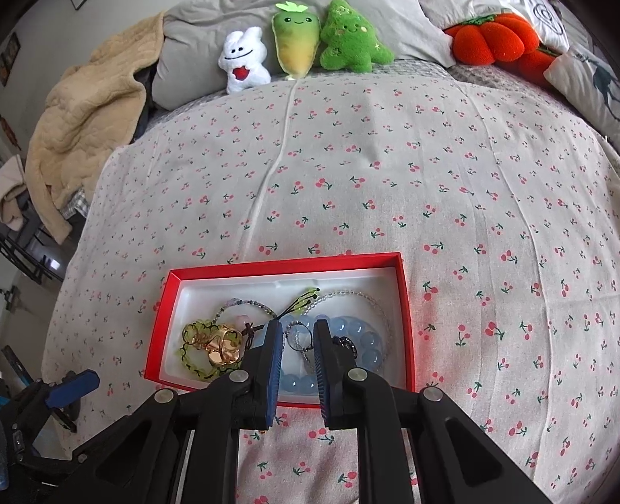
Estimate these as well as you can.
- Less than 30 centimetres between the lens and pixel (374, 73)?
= No.
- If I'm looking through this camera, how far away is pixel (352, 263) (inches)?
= 6.4
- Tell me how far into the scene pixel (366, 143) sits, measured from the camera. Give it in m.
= 0.287
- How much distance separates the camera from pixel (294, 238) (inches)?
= 9.7
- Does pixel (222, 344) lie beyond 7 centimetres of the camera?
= Yes.
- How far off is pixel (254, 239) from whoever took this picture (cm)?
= 25.4
